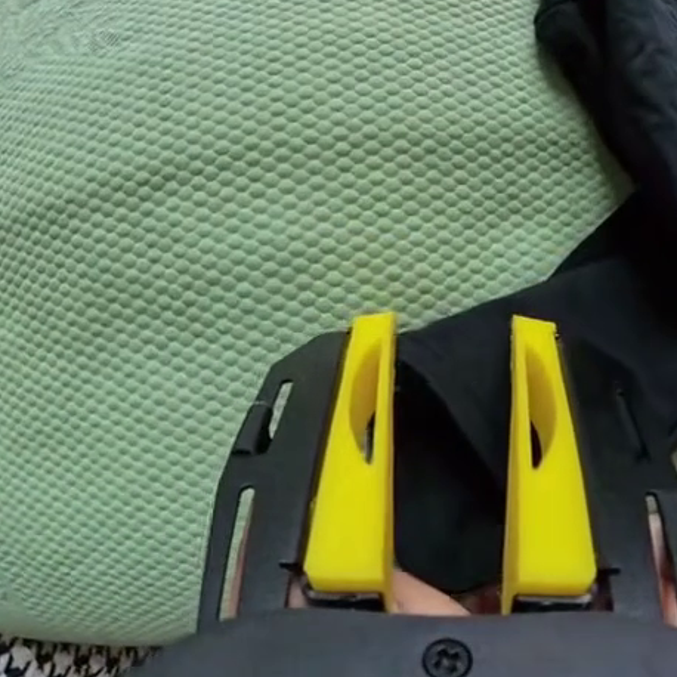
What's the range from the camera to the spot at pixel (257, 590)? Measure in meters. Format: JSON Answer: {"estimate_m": 0.066}
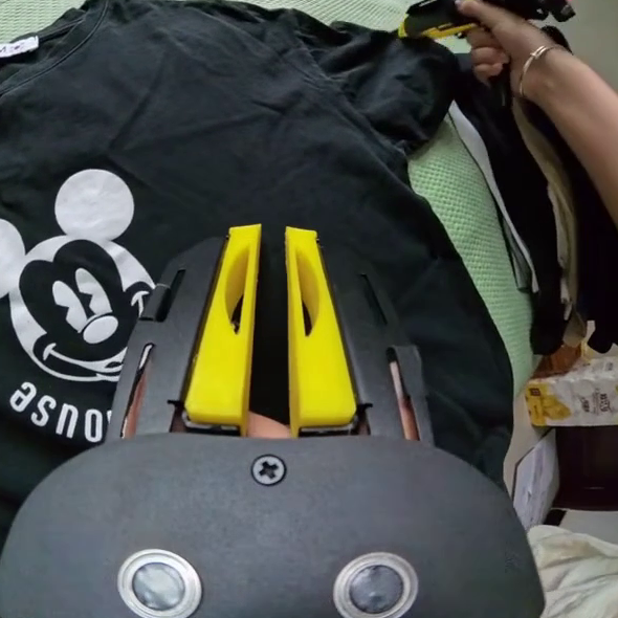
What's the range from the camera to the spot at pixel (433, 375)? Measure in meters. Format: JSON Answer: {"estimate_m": 0.268}
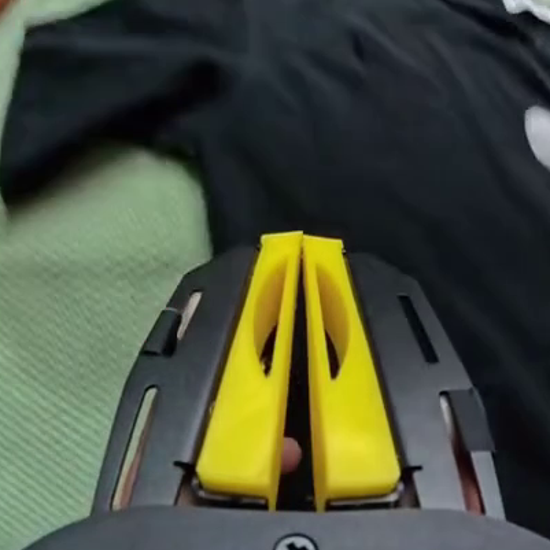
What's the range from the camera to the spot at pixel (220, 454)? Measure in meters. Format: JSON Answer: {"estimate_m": 0.068}
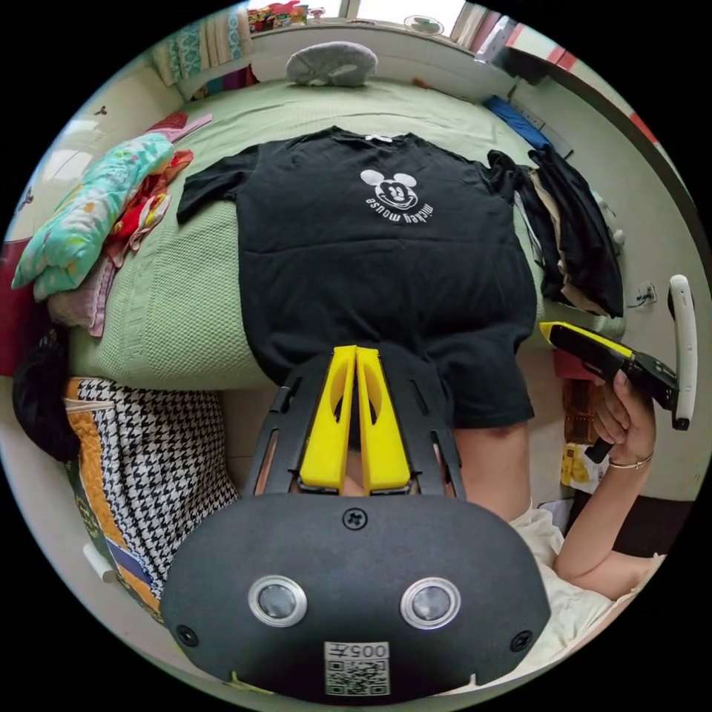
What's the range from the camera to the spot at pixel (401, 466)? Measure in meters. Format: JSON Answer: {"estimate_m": 0.066}
